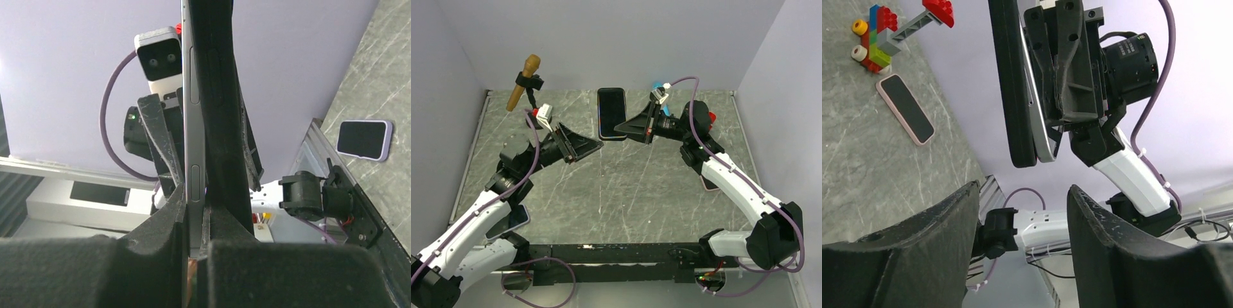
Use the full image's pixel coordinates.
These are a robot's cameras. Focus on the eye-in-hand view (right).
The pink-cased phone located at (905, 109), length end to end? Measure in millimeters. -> 152
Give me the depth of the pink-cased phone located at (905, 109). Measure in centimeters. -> 58
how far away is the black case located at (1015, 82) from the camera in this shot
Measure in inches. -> 5
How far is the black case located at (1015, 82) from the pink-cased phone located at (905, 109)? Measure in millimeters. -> 524
